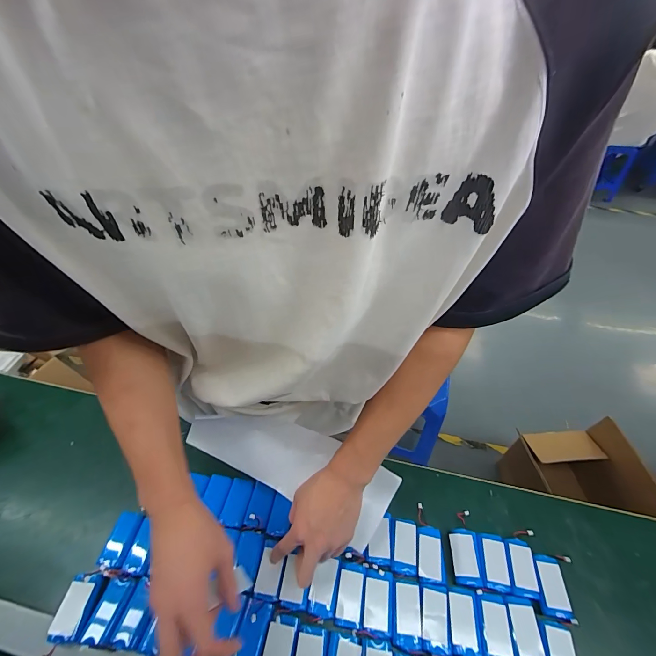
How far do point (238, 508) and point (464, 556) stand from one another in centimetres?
33.6

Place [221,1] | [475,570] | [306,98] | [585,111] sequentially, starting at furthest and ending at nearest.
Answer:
1. [475,570]
2. [585,111]
3. [306,98]
4. [221,1]

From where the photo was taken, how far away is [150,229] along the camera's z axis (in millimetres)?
203

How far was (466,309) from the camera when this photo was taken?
313 millimetres

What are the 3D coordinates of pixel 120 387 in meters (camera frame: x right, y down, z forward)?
(-0.221, 0.064, 0.344)

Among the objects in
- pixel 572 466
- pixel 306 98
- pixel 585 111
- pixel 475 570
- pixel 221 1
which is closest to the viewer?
pixel 221 1

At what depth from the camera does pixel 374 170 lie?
181mm

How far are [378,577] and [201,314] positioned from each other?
42.3 cm

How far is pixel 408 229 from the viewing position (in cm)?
23.7

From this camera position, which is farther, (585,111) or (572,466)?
(572,466)

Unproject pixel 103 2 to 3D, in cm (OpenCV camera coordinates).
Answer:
(-9.1, -13.2, 13.1)

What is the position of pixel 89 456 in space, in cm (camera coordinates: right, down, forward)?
(-40.6, 21.9, 55.0)

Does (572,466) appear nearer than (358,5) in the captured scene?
No

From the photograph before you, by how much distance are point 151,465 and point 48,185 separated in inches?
10.92

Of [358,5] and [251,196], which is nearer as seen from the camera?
[358,5]

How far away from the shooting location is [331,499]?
1.323 ft

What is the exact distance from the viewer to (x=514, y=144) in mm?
192

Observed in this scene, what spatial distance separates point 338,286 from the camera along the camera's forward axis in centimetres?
24.6

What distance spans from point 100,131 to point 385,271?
0.660 ft

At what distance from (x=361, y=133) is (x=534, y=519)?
0.61 m

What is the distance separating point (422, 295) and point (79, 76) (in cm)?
25.2

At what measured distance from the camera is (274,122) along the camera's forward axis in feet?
0.55

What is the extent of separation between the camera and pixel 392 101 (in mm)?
160
